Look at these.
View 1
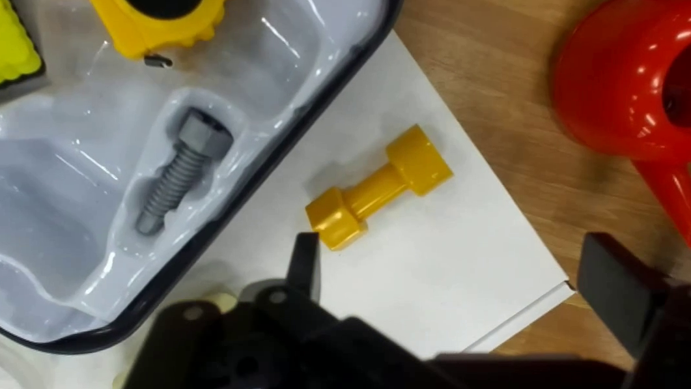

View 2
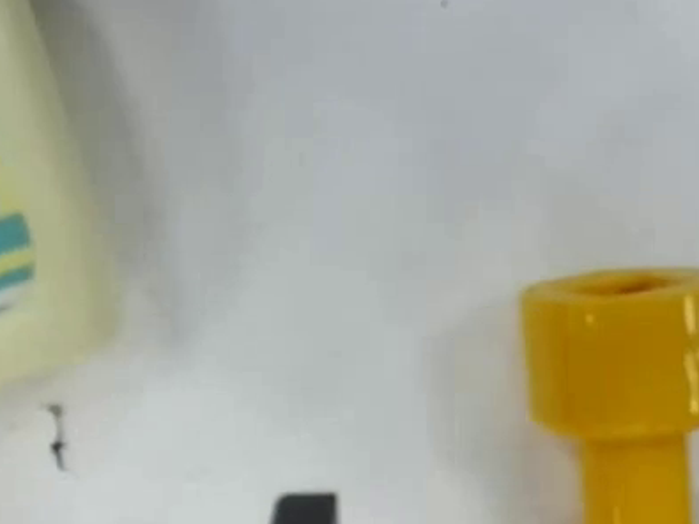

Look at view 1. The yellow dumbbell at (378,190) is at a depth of 22.0 cm.
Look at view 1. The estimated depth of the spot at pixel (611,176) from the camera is 36.1 cm.
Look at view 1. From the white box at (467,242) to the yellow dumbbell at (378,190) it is 6.4 cm.
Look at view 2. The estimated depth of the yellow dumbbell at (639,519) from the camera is 17.9 cm.
